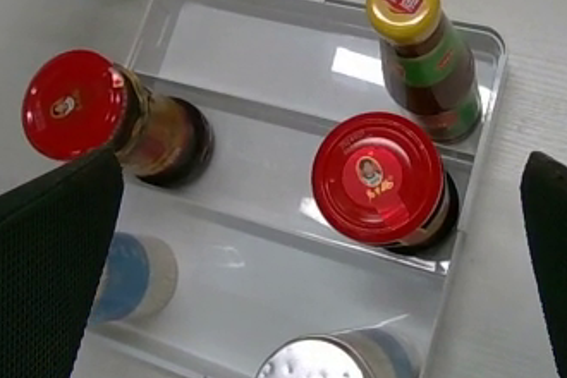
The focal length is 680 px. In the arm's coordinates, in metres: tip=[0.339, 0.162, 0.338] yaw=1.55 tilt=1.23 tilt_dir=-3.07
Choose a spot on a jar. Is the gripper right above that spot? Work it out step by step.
Jar: pixel (85, 105)
Spot straight below the gripper: (461, 271)
Gap right in the picture ≈ -0.195 m
Gap up in the picture ≈ 0.084 m
Picture right, in the arm's axes = (cos(yaw), sin(yaw)) = (cos(1.55), sin(1.55)) = (0.021, 1.000)
Picture up, in the arm's axes = (-sin(yaw), cos(yaw)) = (-1.000, 0.021)
Move = gap right · picture right + gap up · picture up = -0.195 · (0.021, 1.000) + 0.084 · (-1.000, 0.021) = (-0.088, -0.193) m
New position = tip + move = (0.339, 0.162) + (-0.088, -0.193) = (0.251, -0.031) m
Distance to move = √((-0.088)² + (-0.193)²) = 0.212 m
Lined up (within 0.02 m)? 0.212 ≥ 0.02, so no
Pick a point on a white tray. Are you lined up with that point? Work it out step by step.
White tray: pixel (275, 67)
Spot straight below the gripper: (461, 271)
Gap right in the picture ≈ -0.132 m
Gap up in the picture ≈ 0.152 m
Picture right, in the arm's axes = (cos(yaw), sin(yaw)) = (cos(1.55), sin(1.55)) = (0.021, 1.000)
Picture up, in the arm's axes = (-sin(yaw), cos(yaw)) = (-1.000, 0.021)
Move = gap right · picture right + gap up · picture up = -0.132 · (0.021, 1.000) + 0.152 · (-1.000, 0.021) = (-0.155, -0.129) m
New position = tip + move = (0.339, 0.162) + (-0.155, -0.129) = (0.184, 0.033) m
Distance to move = √((-0.155)² + (-0.129)²) = 0.202 m
Lined up (within 0.02 m)? 0.202 ≥ 0.02, so no
